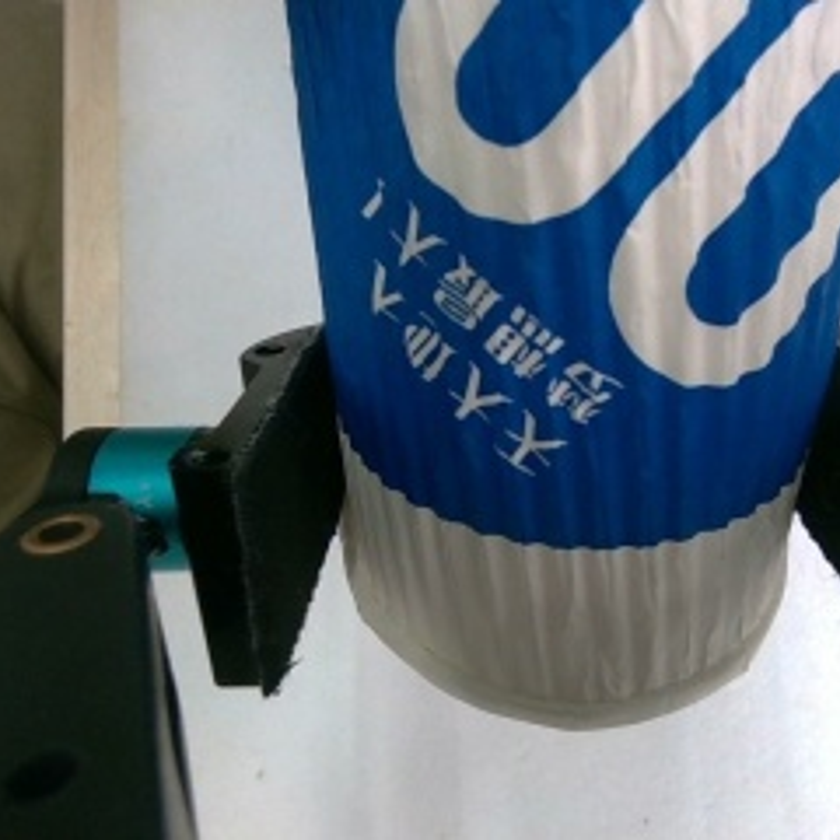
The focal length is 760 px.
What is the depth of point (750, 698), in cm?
20.0
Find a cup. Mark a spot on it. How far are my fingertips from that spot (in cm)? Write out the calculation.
Where the fingertips would meet: pixel (563, 463), depth ≈ 11.2 cm
Cup: pixel (593, 162), depth ≈ 6.4 cm
Ahead = object depth − fingertip depth = 6.4 − 11.2 = -4.8 cm
Right of the fingertips ≈ -0.1 cm
Down from the fingertips ≈ -2.8 cm
Straight-line distance = √(ahead² + right² + down²) = √((-4.8)² + (-0.1)² + (-2.8)²) = 5.6 cm
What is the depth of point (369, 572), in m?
0.100
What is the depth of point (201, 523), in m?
0.076
